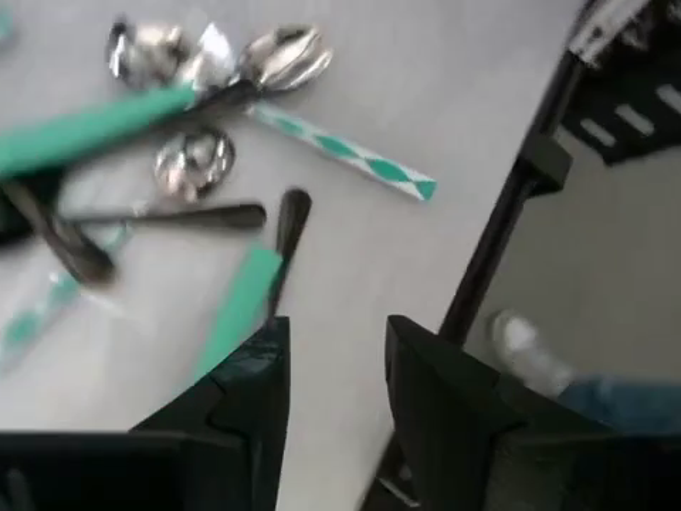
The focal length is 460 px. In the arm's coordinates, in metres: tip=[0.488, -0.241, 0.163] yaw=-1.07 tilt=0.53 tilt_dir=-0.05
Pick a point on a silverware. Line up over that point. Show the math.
Silverware: at (195, 163)
Spot straight below the gripper: (229, 321)
Error right in the image ~ -0.020 m
Error up in the image ~ 0.087 m
Image right, in the arm's axes = (cos(yaw), sin(yaw)) = (cos(-1.07), sin(-1.07)) = (0.480, -0.877)
Image up, in the arm's axes = (-sin(yaw), cos(yaw)) = (0.877, 0.480)
Move = error right * image right + error up * image up = -0.020 * (0.480, -0.877) + 0.087 * (0.877, 0.480) = (0.067, 0.059) m
Goal = tip + move = (0.488, -0.241) + (0.067, 0.059) = (0.555, -0.182) m
Distance to move = sqrt(0.067**2 + 0.059**2) = 0.089 m
Already lined up (within 0.02 m)? 0.089 >= 0.02, so no
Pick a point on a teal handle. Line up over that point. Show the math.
Teal handle: at (239, 307)
Spot straight below the gripper: (229, 321)
Error right in the image ~ 0.005 m
Error up in the image ~ 0.007 m
Image right, in the arm's axes = (cos(yaw), sin(yaw)) = (cos(-1.07), sin(-1.07)) = (0.480, -0.877)
Image up, in the arm's axes = (-sin(yaw), cos(yaw)) = (0.877, 0.480)
Move = error right * image right + error up * image up = 0.005 * (0.480, -0.877) + 0.007 * (0.877, 0.480) = (0.009, -0.001) m
Goal = tip + move = (0.488, -0.241) + (0.009, -0.001) = (0.497, -0.242) m
Distance to move = sqrt(0.009**2 + (-0.001)**2) = 0.009 m
Already lined up (within 0.02 m)? 0.009 < 0.02, so yes
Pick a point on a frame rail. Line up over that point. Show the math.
Frame rail: at (512, 213)
Spot straight below the gripper: (229, 321)
Error right in the image ~ 0.190 m
Error up in the image ~ 0.069 m
Image right, in the arm's axes = (cos(yaw), sin(yaw)) = (cos(-1.07), sin(-1.07)) = (0.480, -0.877)
Image up, in the arm's axes = (-sin(yaw), cos(yaw)) = (0.877, 0.480)
Move = error right * image right + error up * image up = 0.190 * (0.480, -0.877) + 0.069 * (0.877, 0.480) = (0.152, -0.134) m
Goal = tip + move = (0.488, -0.241) + (0.152, -0.134) = (0.640, -0.375) m
Distance to move = sqrt(0.152**2 + (-0.134)**2) = 0.203 m
Already lined up (within 0.02 m)? 0.203 >= 0.02, so no
